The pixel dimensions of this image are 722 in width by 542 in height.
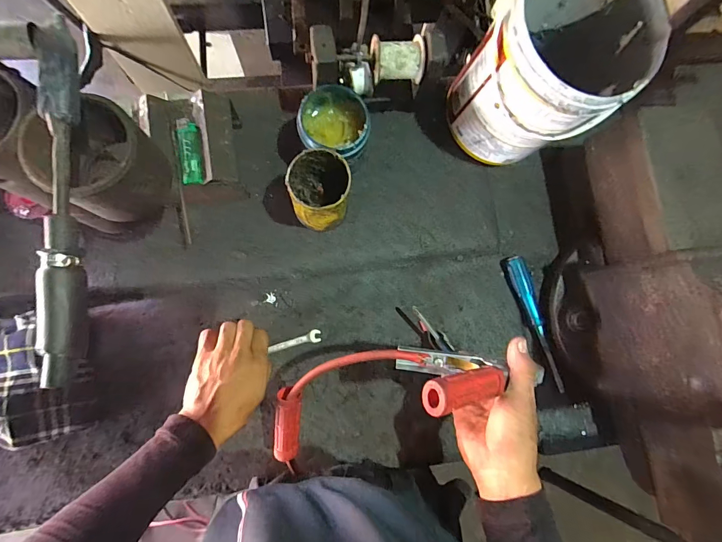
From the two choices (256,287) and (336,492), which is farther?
(256,287)

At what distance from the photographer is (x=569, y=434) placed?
532 mm

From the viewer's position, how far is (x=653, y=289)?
41.8 cm

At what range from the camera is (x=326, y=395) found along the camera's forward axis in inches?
20.17

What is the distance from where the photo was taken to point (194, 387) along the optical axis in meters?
0.420

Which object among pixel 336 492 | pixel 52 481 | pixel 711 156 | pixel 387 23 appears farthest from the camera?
pixel 387 23

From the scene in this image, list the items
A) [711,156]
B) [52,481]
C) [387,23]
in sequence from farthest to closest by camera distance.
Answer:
[387,23] > [52,481] > [711,156]

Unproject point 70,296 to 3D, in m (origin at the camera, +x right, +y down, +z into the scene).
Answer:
(-0.220, 0.019, 0.278)

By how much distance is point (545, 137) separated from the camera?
18.05 inches

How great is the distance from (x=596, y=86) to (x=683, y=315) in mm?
309

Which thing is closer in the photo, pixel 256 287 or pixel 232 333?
pixel 232 333

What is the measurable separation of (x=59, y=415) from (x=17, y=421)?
41 millimetres

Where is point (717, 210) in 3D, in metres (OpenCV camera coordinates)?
(0.412, -0.070, 0.423)

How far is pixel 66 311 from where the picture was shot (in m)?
0.275

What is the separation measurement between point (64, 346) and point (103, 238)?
0.274m

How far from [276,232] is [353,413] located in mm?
278

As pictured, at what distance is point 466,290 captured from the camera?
55.0cm

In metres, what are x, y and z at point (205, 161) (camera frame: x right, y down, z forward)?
(-0.190, -0.133, 0.446)

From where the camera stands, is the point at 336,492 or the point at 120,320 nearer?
the point at 336,492

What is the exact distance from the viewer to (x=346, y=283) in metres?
0.531

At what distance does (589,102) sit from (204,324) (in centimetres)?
53.7

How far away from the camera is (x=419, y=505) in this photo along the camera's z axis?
0.416 meters

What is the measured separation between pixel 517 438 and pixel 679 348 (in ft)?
0.697
